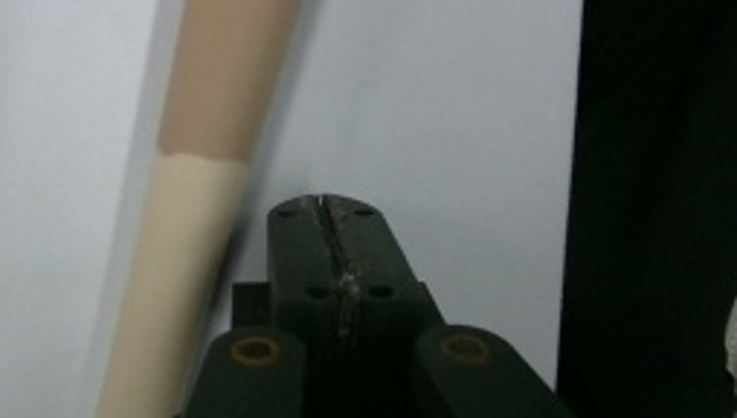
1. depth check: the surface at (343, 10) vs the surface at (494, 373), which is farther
surface at (343, 10)
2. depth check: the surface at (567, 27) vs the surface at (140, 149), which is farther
surface at (567, 27)
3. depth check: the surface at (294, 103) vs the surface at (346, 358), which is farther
surface at (294, 103)
